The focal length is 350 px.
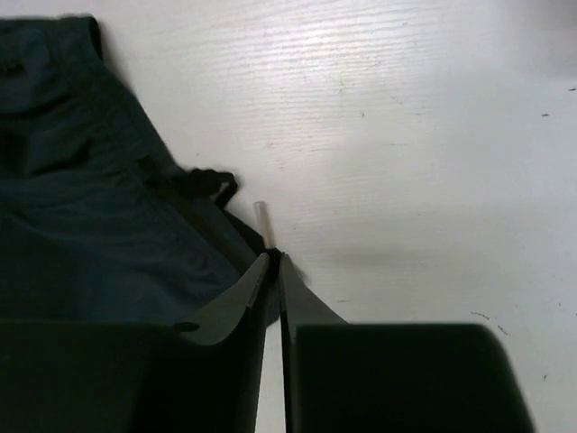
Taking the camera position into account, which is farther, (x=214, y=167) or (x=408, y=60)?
(x=214, y=167)

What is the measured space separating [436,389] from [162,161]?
305 mm

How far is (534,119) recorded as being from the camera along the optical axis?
25.0 cm

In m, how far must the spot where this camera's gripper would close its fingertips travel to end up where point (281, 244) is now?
0.16

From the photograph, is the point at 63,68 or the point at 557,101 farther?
the point at 63,68

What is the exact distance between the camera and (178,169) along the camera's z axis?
12.01 inches

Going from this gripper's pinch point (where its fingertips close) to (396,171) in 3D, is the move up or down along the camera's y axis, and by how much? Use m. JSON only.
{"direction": "up", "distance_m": 0.056}

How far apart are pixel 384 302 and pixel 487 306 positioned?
83 millimetres

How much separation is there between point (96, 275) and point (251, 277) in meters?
0.30

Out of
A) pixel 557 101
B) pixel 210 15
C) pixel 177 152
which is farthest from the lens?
pixel 177 152

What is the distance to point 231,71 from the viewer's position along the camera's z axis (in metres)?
0.28

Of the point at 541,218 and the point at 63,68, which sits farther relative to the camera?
the point at 63,68

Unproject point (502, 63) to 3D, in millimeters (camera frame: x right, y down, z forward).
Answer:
(151, -111, 246)

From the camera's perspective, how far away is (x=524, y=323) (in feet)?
0.94

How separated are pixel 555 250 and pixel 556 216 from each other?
0.087ft

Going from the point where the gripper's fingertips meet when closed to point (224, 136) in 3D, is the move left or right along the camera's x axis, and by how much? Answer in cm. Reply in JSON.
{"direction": "left", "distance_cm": 4.8}

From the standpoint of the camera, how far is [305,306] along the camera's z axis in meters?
0.09

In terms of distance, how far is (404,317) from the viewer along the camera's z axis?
306 millimetres

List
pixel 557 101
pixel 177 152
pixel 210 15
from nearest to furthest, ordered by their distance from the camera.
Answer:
pixel 557 101 → pixel 210 15 → pixel 177 152

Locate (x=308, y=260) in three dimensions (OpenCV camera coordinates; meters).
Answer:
(0.017, 0.034, 0.310)

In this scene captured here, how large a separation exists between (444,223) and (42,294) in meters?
0.40

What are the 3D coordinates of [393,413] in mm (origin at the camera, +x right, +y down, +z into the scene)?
(9, 16, 29)

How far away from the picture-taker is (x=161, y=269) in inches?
13.04

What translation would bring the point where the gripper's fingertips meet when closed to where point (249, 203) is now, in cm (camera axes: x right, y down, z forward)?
(-2.8, -3.3, 15.9)

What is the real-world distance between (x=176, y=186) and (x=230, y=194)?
0.148 feet

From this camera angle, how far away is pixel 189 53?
0.29 m

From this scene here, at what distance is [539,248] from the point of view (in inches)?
10.66
